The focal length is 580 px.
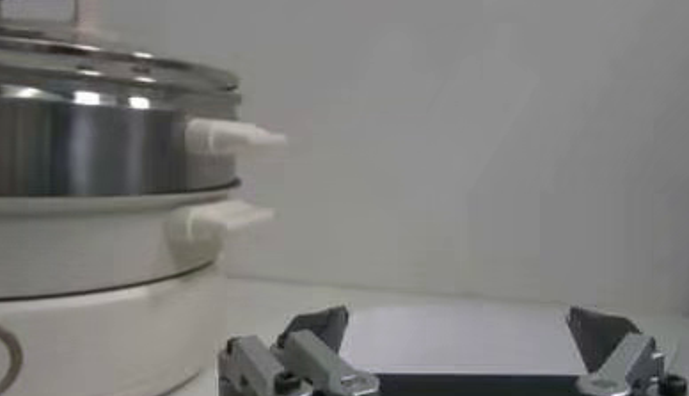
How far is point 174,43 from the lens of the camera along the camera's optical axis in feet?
2.500

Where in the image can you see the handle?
(82,2)

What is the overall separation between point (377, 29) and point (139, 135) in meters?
0.407

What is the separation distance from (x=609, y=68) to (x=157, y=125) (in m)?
0.533

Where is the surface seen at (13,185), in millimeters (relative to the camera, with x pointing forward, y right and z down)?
(349, -179, -7)

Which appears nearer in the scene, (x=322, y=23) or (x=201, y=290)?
(x=201, y=290)

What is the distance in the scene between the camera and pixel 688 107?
656 millimetres

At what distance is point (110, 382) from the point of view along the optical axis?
0.395 meters

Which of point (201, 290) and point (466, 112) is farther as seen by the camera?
point (466, 112)

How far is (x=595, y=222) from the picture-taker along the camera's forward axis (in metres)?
0.693

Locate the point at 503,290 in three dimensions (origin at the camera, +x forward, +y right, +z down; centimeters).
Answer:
(72.3, 20.3, 11.8)

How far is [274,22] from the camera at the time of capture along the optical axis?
73.6 cm

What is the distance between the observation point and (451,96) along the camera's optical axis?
70.7cm

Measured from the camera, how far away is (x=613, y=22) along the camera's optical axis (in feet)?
2.167

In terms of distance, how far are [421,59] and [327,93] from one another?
0.125 metres

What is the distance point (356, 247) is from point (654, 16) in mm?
466

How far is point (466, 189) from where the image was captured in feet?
2.353

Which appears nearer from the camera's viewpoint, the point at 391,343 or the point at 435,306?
the point at 391,343
